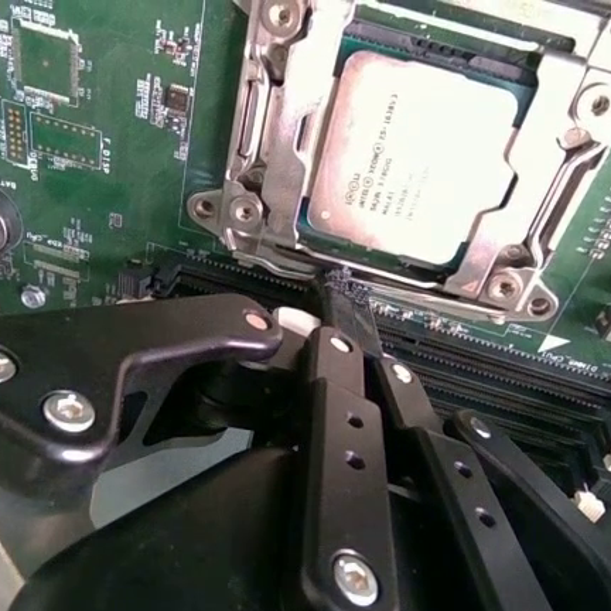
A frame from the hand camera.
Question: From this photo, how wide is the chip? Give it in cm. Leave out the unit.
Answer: 4.4

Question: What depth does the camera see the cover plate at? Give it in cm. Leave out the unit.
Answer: 13.2

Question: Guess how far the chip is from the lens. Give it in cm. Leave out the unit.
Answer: 12.7

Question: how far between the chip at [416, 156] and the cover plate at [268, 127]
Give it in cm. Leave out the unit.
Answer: 3.5

